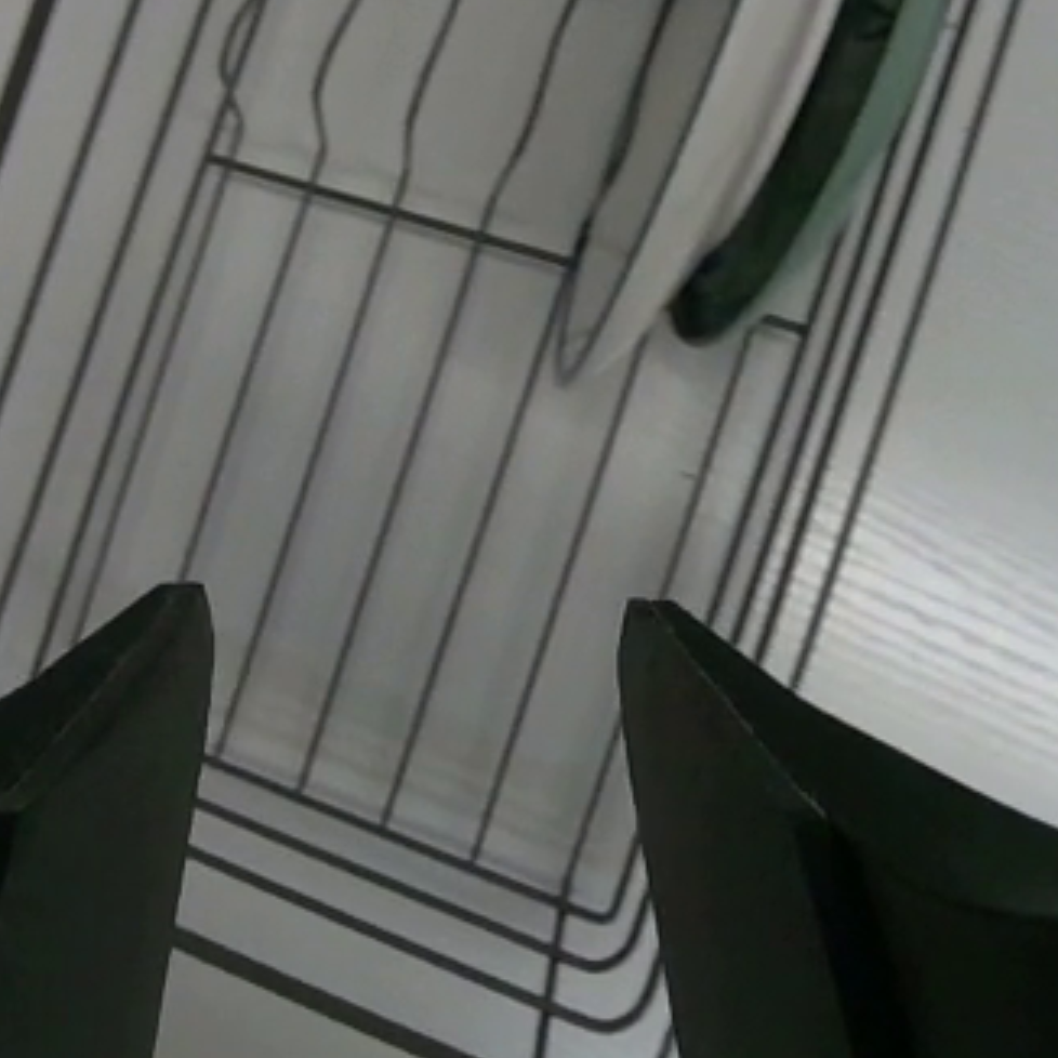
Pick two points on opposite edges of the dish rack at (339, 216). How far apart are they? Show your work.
True span ≈ 33.3 cm
Edge pixels: (2, 104), (892, 400)
Span in the image = √((892 - 2)² + (400 - 104)²) = 938 px
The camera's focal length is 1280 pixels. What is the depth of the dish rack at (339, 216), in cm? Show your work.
Distance = focal length × true span / span in the image = 1280 × 33.3 / 938 = 45.4 cm
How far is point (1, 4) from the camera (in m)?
0.48
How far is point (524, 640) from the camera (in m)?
0.42
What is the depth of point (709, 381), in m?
0.41
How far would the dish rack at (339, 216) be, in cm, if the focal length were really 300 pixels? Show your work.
Distance = focal length × true span / span in the image = 300 × 33.3 / 938 = 10.7 cm
